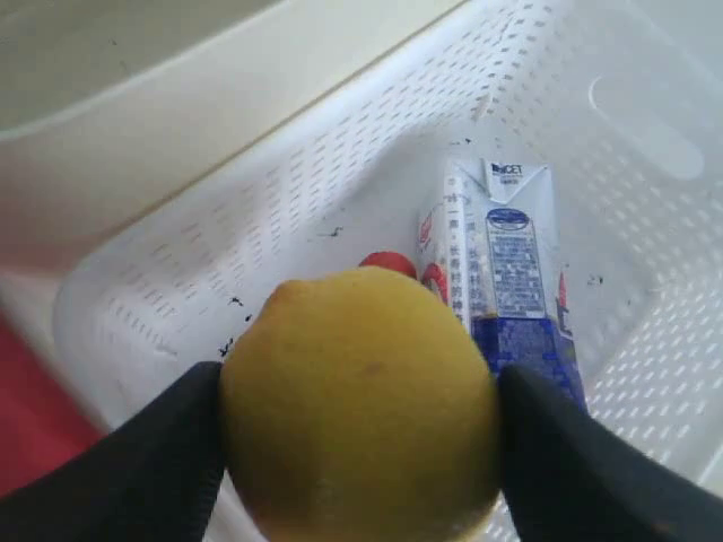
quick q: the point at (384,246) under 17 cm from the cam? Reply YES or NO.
NO
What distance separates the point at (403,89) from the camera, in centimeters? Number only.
19.6
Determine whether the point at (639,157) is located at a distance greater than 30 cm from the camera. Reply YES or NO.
NO
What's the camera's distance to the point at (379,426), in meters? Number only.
0.088
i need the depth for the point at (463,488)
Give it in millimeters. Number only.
91
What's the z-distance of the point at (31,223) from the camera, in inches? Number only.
4.8
